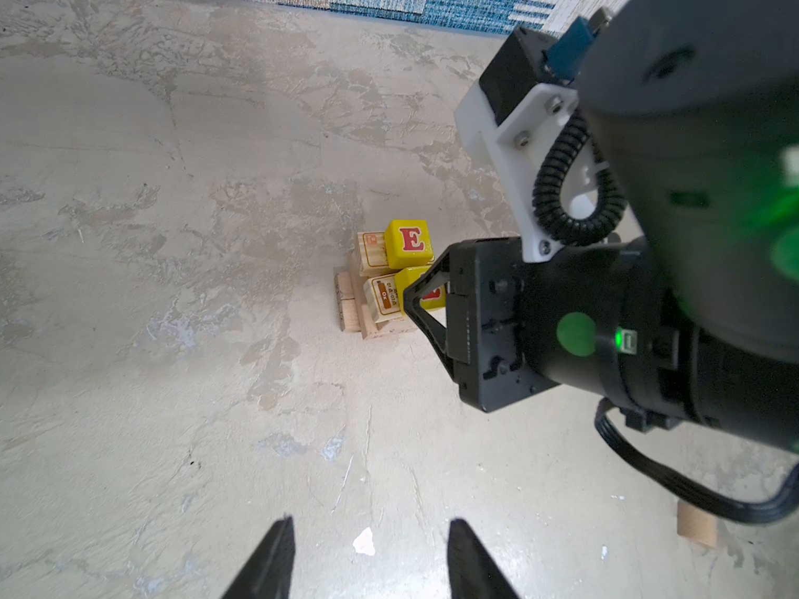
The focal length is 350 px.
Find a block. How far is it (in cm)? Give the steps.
Pixel: (407, 234)
Edges: (403, 220), (411, 265)
Apparent size = √((411 - 403)² + (265 - 220)²) = 46 px
True size ≈ 3.2 cm
Depth = focal length × true size / apparent size = 350 × 3.2 / 46 = 24.3 cm
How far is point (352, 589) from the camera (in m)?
0.26
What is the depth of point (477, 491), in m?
0.31
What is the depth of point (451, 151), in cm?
41.9
